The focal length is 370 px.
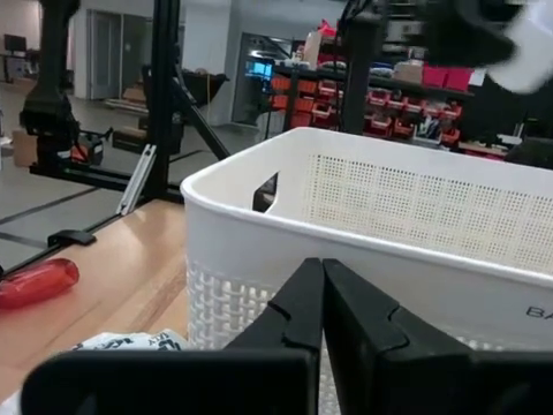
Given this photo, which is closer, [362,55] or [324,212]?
[324,212]

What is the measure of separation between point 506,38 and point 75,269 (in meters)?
0.469

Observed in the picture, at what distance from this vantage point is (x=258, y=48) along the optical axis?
16.825 ft

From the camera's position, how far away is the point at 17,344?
0.335 meters

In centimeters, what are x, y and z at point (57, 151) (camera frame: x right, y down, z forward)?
(-45.3, -11.5, 77.5)

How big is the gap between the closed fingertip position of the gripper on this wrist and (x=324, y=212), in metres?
0.288

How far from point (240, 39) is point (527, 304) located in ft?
18.329

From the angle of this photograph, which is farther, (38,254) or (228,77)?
(228,77)

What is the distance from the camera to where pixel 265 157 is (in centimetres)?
24.2

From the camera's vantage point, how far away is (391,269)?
0.344ft

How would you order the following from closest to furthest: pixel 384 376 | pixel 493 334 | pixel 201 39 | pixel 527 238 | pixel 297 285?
pixel 384 376 < pixel 297 285 < pixel 493 334 < pixel 527 238 < pixel 201 39

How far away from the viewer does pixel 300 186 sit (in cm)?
36.5

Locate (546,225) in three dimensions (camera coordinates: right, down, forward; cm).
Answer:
(26.1, 1.7, 35.3)

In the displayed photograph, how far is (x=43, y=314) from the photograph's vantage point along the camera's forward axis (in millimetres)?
378

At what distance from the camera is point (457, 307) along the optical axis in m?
0.105

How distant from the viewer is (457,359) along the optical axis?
0.036 meters

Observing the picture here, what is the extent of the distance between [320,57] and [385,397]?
270.7 cm

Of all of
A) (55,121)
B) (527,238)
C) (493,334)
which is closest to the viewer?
(493,334)

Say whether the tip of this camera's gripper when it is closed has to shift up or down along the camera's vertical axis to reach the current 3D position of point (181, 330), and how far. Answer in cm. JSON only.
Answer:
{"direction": "down", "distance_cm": 10.7}

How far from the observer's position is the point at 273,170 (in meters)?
0.271

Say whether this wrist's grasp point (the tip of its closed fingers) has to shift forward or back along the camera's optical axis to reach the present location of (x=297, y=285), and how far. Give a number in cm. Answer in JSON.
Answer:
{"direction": "back", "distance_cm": 2.5}

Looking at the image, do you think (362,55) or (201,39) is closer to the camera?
(362,55)

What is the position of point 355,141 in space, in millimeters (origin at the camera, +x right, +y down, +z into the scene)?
(78, -66, 370)

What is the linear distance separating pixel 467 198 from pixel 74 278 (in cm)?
42.9

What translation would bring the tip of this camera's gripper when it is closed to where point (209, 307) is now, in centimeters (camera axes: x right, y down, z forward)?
(-3.6, 1.6, 2.2)

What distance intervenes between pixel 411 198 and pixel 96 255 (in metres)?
0.409

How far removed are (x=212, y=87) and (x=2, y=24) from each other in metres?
2.620
